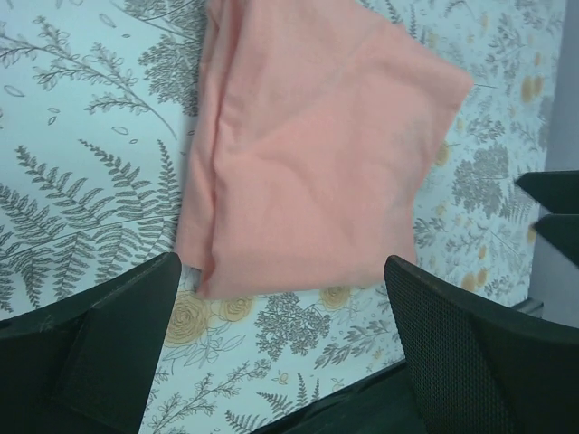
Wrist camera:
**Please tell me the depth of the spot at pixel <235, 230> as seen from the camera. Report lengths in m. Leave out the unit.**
0.223

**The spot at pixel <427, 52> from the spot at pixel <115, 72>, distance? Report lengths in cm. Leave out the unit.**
24.2

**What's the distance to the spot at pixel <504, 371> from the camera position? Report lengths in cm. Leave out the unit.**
6.9

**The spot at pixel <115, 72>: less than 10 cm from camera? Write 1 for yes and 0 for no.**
0

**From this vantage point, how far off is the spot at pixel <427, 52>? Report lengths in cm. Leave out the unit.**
29.3

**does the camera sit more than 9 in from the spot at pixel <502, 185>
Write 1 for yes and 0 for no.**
1

